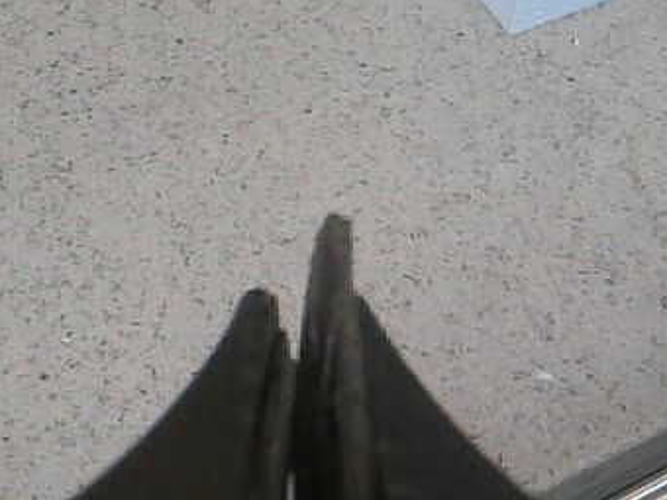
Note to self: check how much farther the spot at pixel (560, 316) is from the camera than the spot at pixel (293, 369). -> Approximately 0.220 m.
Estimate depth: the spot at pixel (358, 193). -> I'd estimate 0.360 m.
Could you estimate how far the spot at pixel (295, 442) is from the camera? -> Estimated at 0.110 m.
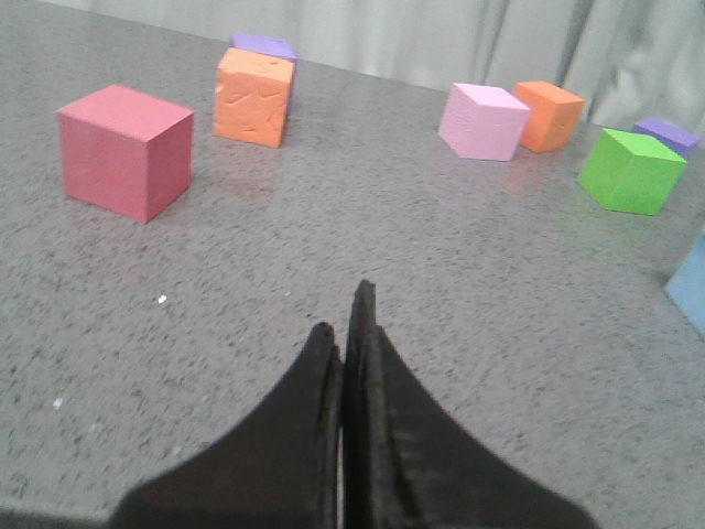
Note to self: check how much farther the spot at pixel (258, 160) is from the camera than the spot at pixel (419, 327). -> Approximately 0.136 m.
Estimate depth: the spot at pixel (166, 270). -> I'd estimate 0.322 m.
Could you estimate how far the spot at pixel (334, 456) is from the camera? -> Estimated at 0.086 m.
